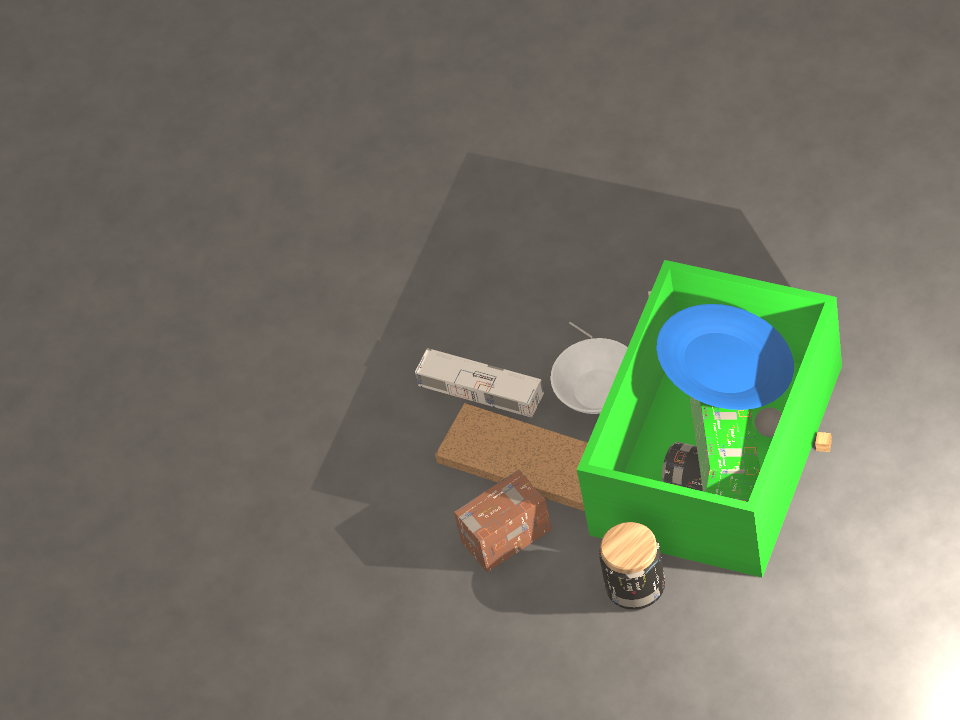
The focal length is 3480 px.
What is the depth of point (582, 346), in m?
5.153
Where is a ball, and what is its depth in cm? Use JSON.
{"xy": [767, 421], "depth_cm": 502.2}
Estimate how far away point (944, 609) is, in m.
4.850
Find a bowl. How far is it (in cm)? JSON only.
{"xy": [587, 373], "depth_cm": 516.1}
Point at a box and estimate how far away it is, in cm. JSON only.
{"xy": [512, 451], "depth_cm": 507.5}
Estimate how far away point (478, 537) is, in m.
4.924
